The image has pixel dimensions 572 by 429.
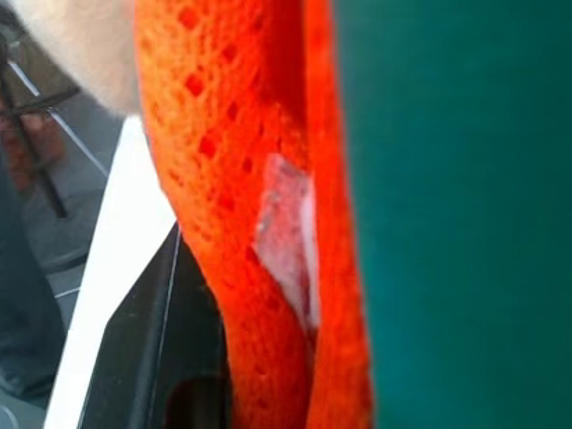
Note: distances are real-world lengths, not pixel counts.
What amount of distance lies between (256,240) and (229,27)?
23 mm

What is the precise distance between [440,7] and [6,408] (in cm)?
45.6

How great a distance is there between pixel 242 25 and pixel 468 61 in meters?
0.023

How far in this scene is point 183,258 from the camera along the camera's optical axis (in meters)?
0.069

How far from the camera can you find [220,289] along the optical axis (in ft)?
0.199

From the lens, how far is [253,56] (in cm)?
5.6

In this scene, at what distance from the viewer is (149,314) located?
6.3 cm

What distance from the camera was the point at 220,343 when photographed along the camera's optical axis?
0.208 ft

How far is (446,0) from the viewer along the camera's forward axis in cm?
4.4

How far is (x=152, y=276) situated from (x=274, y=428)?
0.024 metres

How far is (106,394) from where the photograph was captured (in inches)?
2.43

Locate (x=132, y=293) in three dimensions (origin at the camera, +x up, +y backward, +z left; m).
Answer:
(-0.010, -0.072, 0.020)

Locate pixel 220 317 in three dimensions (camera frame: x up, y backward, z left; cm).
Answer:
(-1.2, -6.4, 0.8)

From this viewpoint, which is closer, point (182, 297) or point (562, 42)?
point (562, 42)

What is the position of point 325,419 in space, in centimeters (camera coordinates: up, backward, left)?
(-2.1, -5.8, -0.4)

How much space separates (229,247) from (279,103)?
0.054ft

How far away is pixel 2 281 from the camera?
827 millimetres

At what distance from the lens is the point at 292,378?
0.062m

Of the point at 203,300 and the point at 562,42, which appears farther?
the point at 203,300

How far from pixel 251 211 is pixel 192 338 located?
1.6cm
